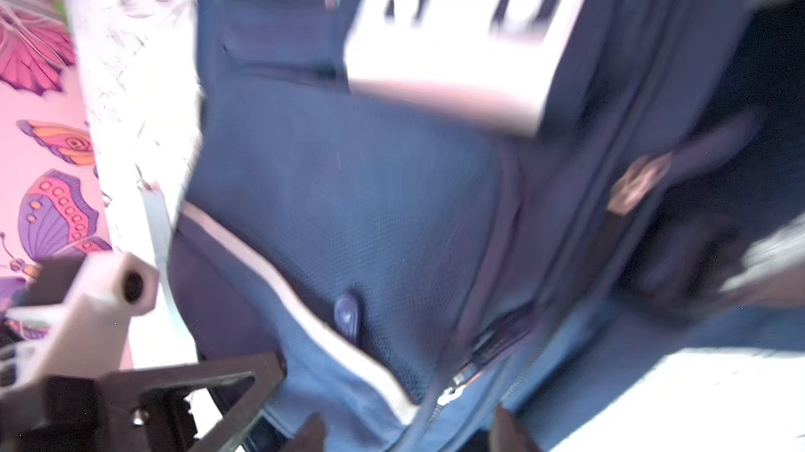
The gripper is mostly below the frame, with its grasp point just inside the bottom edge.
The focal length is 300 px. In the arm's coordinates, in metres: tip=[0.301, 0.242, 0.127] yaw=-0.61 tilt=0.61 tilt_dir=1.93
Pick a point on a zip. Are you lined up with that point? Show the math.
Zip: at (450, 395)
Spot straight below the gripper: (441, 393)
Error right in the picture: about 0.002 m
Error up in the picture: about -0.002 m
Picture right, in the arm's axes = (cos(yaw), sin(yaw)) = (cos(-0.61), sin(-0.61)) = (0.820, -0.573)
Picture up, in the arm's axes = (-sin(yaw), cos(yaw)) = (0.573, 0.820)
Move = error right * picture right + error up * picture up = 0.002 * (0.820, -0.573) + (-0.002) * (0.573, 0.820) = (0.000, -0.003) m
Target = tip + move = (0.301, 0.242) + (0.000, -0.003) = (0.301, 0.239) m
Distance to move = sqrt(0.000^2 + (-0.003)^2) = 0.003 m
Lined up (within 0.02 m)? 0.003 < 0.02, so yes
